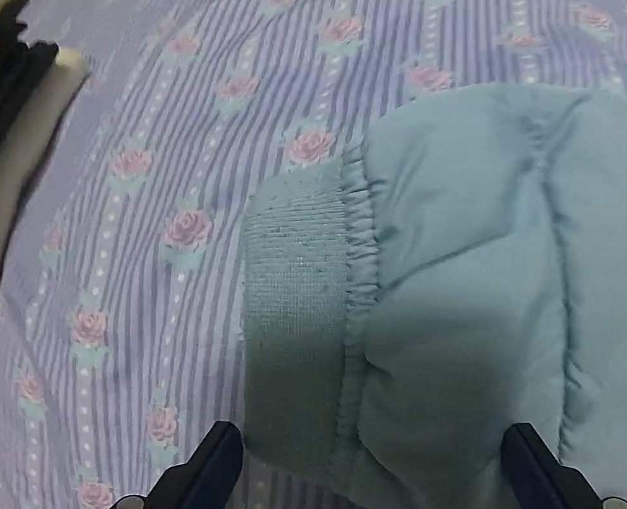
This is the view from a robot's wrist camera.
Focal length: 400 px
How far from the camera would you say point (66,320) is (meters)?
0.17 meters
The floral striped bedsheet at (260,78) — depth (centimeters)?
19 centimeters
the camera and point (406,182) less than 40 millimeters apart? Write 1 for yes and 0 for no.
0
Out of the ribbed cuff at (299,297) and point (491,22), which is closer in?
the ribbed cuff at (299,297)
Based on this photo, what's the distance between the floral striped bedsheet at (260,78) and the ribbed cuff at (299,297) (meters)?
0.13 meters
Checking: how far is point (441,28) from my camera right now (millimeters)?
177 millimeters
